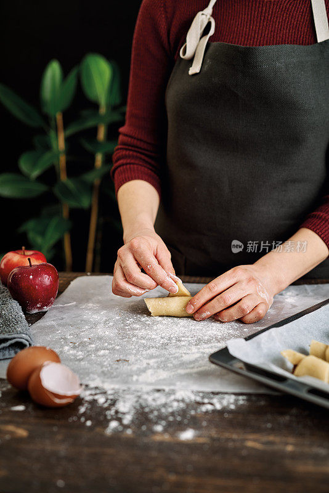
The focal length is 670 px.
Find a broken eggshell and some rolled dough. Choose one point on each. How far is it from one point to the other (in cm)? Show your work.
Broken eggshell: pixel (53, 385), depth: about 61.1 cm
Rolled dough: pixel (170, 303), depth: about 81.1 cm
Offset in the image plane: about 12.3 cm
Depth offset = 81.1 - 61.1 = 20.0 cm
Distance = sqrt(offset in the image plane^2 + depth offset^2) = sqrt(12.3^2 + 20.0^2) = 23.5 cm
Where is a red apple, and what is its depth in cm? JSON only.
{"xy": [34, 286], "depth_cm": 81.5}
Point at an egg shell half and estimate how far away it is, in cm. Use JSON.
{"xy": [28, 364], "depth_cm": 62.6}
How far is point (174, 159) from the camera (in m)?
1.000
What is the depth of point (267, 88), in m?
0.909
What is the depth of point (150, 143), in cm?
103.4
